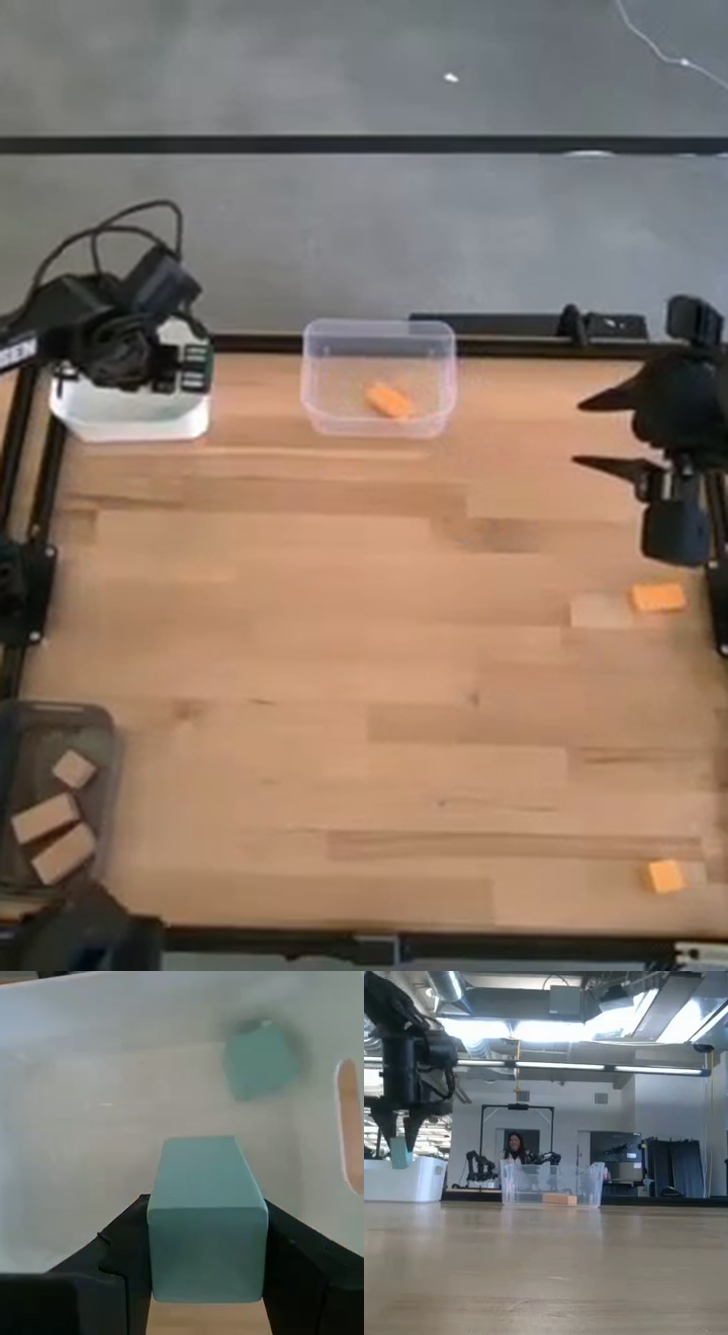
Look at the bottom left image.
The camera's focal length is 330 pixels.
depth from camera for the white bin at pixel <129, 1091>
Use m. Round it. 0.21 metres
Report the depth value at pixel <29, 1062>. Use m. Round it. 0.20 metres
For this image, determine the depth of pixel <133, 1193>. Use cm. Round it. 21 centimetres
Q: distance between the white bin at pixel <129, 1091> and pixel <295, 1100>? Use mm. 102 millimetres
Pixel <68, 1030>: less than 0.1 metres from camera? No
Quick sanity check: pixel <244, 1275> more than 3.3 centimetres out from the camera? Yes
